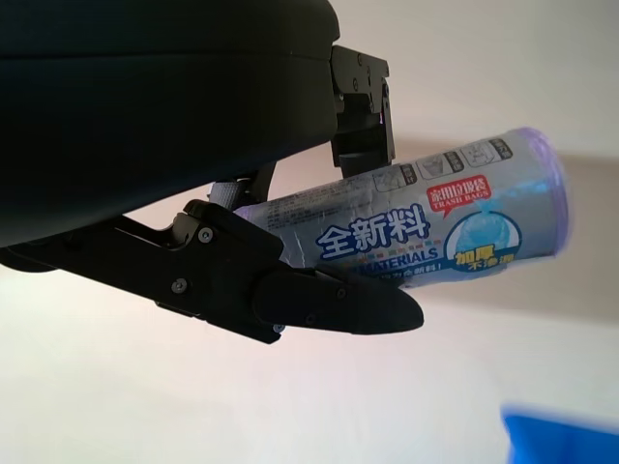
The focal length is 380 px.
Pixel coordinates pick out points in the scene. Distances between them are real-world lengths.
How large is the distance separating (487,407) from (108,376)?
41.8cm

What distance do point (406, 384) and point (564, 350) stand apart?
0.165 meters

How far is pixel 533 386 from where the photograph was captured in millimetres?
390

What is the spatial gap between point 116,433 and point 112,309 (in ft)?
0.472

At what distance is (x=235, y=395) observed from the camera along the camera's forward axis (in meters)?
0.416

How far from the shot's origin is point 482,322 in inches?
15.47

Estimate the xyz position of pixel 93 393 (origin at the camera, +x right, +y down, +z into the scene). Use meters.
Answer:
(-0.248, 0.191, 0.432)

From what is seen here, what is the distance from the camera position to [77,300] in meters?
0.428

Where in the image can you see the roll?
[425, 218]

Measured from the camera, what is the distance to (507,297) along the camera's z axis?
1.281 ft

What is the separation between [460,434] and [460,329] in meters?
0.111

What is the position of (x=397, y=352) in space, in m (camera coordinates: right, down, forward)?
(0.093, 0.132, 0.401)

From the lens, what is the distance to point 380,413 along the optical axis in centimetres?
40.2

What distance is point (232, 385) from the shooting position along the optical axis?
0.416 m

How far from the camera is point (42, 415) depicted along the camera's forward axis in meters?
0.440
